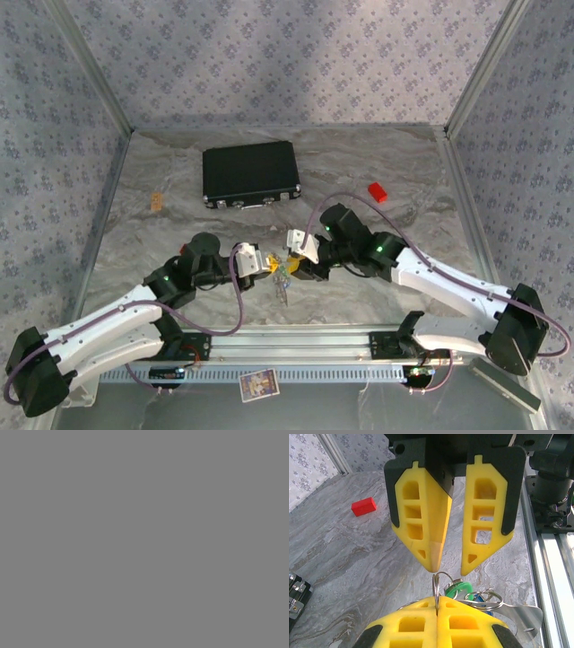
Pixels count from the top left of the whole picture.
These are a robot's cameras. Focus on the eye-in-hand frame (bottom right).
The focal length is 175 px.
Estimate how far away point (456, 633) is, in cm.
5.9
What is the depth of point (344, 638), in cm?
27.2
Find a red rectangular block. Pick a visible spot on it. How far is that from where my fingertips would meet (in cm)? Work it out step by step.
Where the fingertips would meet: at (436, 607), depth ≈ 9.3 cm
Red rectangular block: at (363, 506), depth ≈ 48.1 cm
Ahead = object depth - fingertip depth = 48.1 - 9.3 = 38.8 cm
Right of the fingertips ≈ -19.5 cm
Down from the fingertips ≈ -13.0 cm
Straight-line distance = √(ahead² + right² + down²) = √(38.8² + (-19.5)² + (-13.0)²) = 45.3 cm
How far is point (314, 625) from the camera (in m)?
0.296
